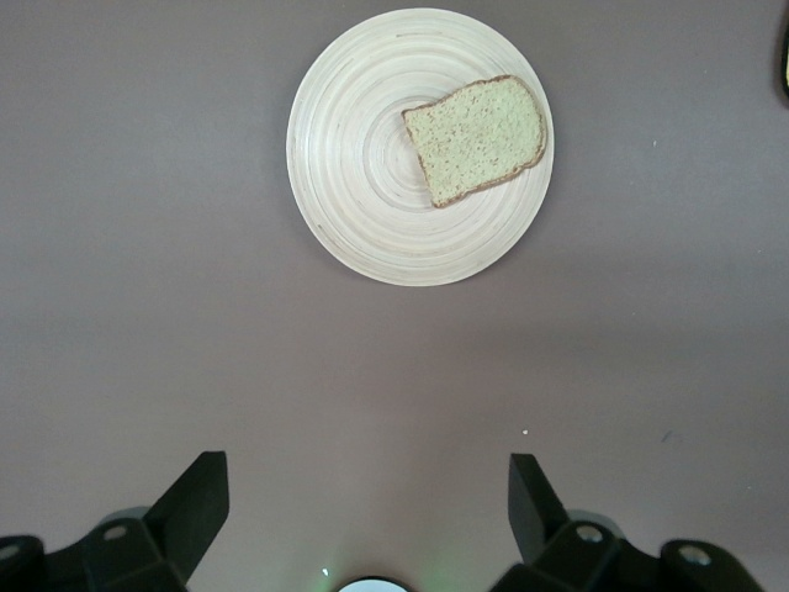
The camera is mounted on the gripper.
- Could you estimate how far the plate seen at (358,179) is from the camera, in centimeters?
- 57.9 centimeters
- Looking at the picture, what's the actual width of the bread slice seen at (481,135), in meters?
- 0.146 meters
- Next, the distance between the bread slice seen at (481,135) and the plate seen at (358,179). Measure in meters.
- 0.154 meters
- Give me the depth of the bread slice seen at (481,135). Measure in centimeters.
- 53.7 centimeters
